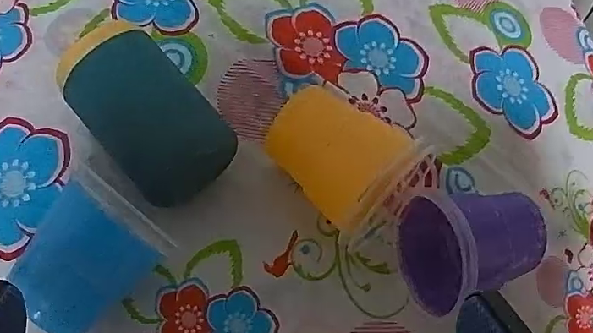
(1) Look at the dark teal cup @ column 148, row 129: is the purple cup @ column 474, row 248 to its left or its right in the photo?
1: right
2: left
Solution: 1
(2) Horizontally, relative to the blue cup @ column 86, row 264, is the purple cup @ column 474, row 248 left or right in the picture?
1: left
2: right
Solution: 2
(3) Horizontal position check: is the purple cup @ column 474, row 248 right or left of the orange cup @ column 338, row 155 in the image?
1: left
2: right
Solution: 2
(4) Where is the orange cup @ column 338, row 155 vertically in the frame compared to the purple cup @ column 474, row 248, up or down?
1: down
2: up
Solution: 2
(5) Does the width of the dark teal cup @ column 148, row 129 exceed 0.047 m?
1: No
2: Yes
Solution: 2
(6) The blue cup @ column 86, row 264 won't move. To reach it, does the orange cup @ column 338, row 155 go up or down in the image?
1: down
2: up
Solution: 1
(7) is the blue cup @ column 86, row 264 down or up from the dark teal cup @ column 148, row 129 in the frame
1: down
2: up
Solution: 1
